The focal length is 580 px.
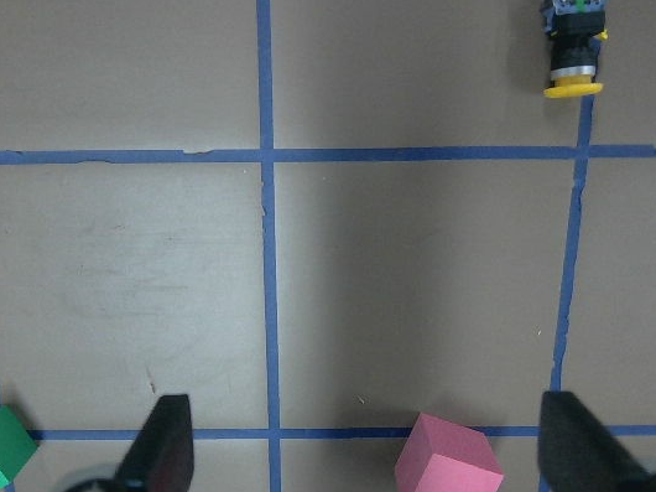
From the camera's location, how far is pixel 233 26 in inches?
16.36

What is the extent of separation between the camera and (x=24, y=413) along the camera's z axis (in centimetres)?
48.2

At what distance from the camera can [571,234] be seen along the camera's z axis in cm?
45.3

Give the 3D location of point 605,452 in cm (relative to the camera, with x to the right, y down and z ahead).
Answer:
(5.4, 4.0, 11.2)

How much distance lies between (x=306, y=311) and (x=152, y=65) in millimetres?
218

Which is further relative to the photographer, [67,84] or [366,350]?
[366,350]

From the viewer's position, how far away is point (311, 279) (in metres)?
0.46

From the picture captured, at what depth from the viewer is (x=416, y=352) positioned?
47.3 cm

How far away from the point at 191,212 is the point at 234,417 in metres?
0.18

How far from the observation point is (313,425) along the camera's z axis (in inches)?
19.18

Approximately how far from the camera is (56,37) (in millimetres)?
415

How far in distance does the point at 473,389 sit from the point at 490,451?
1.98 inches

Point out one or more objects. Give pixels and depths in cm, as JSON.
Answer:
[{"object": "button", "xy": [573, 31], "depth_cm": 39.1}]

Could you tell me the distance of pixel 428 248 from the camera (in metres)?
0.45

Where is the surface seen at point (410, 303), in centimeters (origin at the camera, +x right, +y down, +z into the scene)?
(6.6, 4.6, 46.4)

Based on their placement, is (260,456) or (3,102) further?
(260,456)

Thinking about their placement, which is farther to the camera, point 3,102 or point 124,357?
point 124,357

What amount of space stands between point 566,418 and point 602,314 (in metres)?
0.38
